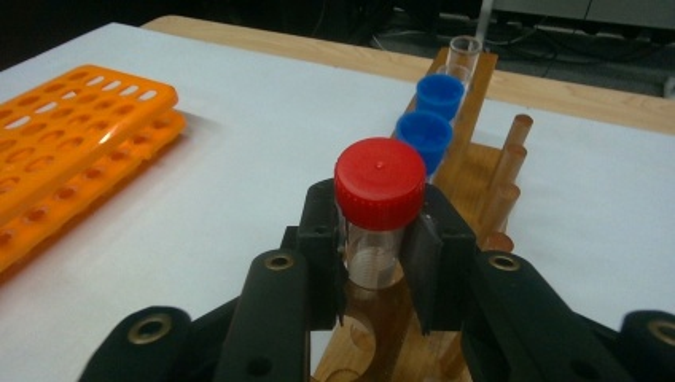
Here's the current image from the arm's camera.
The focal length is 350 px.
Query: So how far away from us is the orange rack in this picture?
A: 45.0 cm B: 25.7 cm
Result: B
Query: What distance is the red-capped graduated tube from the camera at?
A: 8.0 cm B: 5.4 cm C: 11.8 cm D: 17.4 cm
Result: A
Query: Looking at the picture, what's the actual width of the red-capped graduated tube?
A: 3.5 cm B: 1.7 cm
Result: B
